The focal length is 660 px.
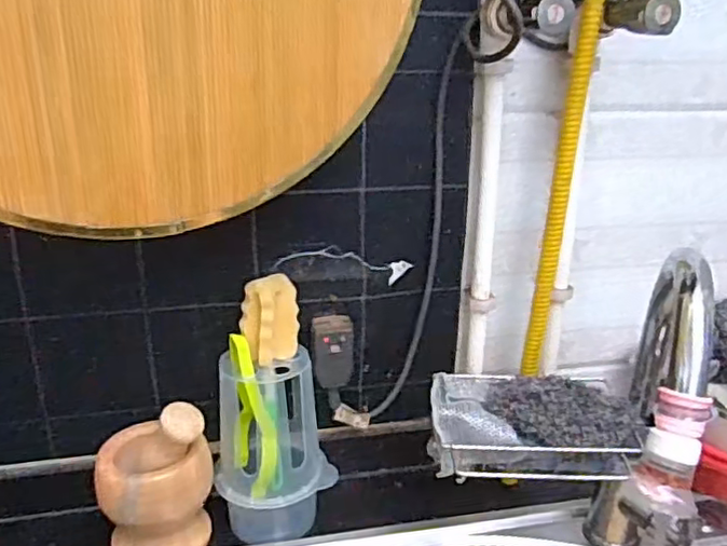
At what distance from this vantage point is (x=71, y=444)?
2.268 ft

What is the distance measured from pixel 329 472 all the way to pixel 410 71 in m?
0.40

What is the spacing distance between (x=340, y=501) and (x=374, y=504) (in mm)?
39

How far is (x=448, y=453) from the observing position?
0.58 m

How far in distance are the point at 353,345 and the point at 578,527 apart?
0.30 m

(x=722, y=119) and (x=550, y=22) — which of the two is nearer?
(x=550, y=22)

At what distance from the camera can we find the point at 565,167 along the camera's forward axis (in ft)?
2.03

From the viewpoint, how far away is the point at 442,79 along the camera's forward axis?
0.63 metres

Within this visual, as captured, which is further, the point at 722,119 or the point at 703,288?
the point at 722,119

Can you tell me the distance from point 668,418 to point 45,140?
17.33 inches

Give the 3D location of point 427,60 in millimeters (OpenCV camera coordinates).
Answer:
(60, -198, 619)

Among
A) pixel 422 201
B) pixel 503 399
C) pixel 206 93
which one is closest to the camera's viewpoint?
pixel 206 93

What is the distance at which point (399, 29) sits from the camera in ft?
1.75

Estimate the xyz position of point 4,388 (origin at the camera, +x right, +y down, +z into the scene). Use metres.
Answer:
(-0.356, 0.115, 0.657)

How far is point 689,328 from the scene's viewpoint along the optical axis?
0.41 metres

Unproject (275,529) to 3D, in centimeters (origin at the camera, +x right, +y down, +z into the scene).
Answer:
(-8.9, 26.0, 67.2)

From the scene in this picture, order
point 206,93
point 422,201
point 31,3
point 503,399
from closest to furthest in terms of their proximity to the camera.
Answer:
point 31,3, point 206,93, point 503,399, point 422,201

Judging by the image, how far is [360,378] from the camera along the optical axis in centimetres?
72.8

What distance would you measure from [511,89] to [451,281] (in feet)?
0.67

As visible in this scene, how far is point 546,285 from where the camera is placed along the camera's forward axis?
66.6 cm

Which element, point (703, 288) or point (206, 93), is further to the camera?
point (206, 93)

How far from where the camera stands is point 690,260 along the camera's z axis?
454 millimetres

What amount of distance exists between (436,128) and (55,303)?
1.349 feet
